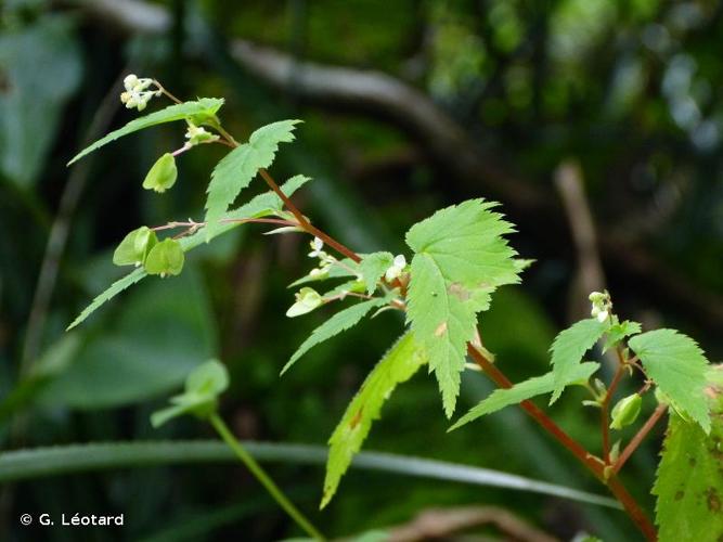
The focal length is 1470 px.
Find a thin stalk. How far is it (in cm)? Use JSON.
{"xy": [498, 379], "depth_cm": 36.7}
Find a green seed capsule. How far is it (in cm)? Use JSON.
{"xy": [134, 247], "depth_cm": 35.4}
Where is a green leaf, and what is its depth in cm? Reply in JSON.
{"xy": [198, 239], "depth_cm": 35.2}
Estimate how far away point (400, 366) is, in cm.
38.5
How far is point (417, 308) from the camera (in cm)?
33.2
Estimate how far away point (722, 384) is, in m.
0.36
